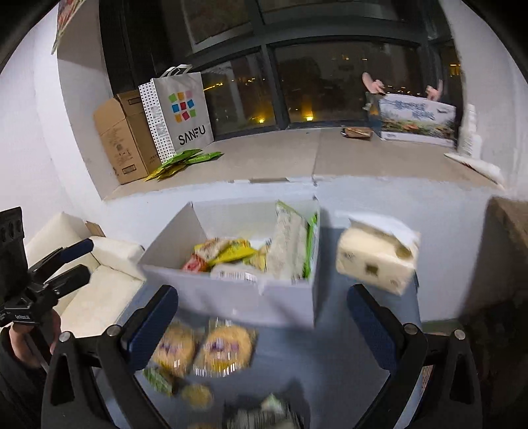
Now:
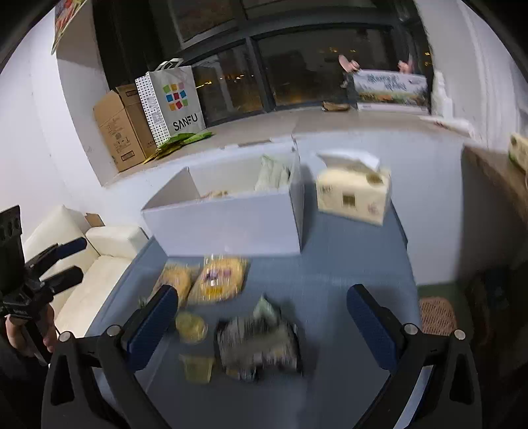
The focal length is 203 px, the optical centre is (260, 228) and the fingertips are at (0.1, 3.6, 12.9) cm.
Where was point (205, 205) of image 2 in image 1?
[214, 281]
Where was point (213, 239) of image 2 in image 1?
[220, 302]
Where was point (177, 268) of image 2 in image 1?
[181, 327]
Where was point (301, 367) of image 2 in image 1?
out of view
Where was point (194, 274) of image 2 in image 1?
[199, 339]
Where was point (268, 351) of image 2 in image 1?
out of view
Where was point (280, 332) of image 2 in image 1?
[288, 424]
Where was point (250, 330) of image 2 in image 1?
[260, 425]
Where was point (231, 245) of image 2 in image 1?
[240, 310]
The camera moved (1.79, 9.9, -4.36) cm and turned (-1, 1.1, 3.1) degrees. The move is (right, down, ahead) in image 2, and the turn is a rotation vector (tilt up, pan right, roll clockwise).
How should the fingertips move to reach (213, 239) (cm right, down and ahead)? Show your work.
In image 1: (220, 302)
Lens distortion: too large to triangulate
Estimated depth ~ 33.3 cm
Right of the camera ~ -7.9 cm
Down from the camera ~ 1.9 cm
From the fingertips = (right, down, depth) - fingertips = (-7.9, 1.9, 33.3) - (0.1, 3.6, 12.9) = (-8.0, -1.7, 20.4) cm
Between the fingers? no
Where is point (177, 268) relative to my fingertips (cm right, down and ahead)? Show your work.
In image 1: (181, 327)
Lens distortion: too large to triangulate
Estimated depth ~ 33.7 cm
Right of the camera ~ -14.8 cm
Down from the camera ~ 7.2 cm
From the fingertips = (right, down, depth) - fingertips = (-14.8, 7.2, 33.7) - (0.1, 3.6, 12.9) = (-14.9, 3.6, 20.8) cm
Between the fingers? no
